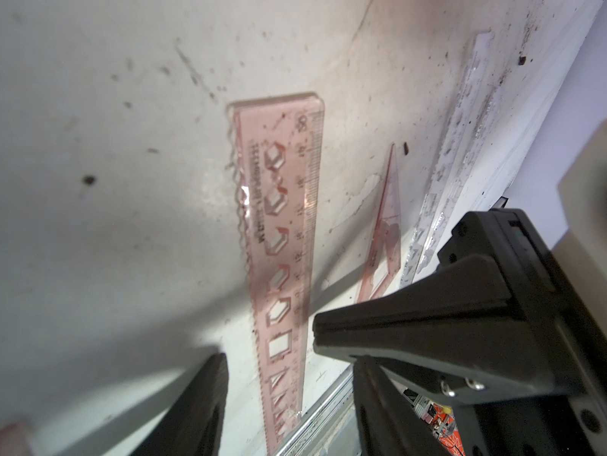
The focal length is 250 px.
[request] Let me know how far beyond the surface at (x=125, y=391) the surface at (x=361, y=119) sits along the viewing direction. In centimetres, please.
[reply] About 2.5 cm
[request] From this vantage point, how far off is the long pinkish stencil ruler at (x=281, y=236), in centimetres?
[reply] About 9.1 cm
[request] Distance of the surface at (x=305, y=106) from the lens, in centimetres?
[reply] About 7.4 cm
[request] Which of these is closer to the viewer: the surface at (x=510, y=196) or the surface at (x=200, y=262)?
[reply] The surface at (x=200, y=262)
